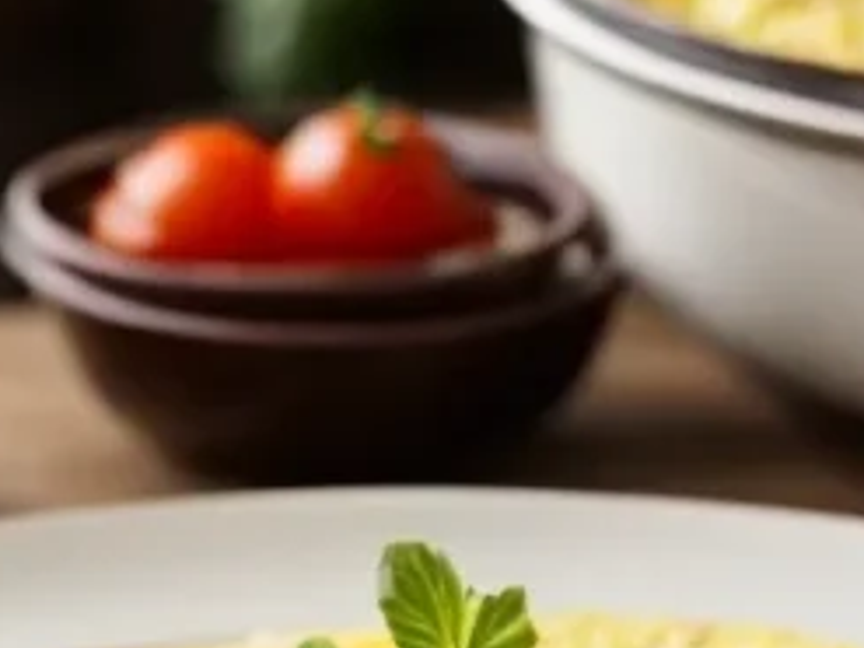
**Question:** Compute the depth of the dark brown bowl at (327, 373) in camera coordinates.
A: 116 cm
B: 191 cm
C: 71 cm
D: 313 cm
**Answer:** A: 116 cm

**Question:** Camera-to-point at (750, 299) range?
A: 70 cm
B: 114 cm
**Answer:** B: 114 cm

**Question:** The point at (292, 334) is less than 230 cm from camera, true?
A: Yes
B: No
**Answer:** A: Yes

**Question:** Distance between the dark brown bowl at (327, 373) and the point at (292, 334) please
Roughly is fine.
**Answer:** 1 cm

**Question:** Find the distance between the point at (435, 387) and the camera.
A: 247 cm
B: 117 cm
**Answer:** B: 117 cm

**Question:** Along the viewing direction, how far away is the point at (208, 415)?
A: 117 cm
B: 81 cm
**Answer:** A: 117 cm

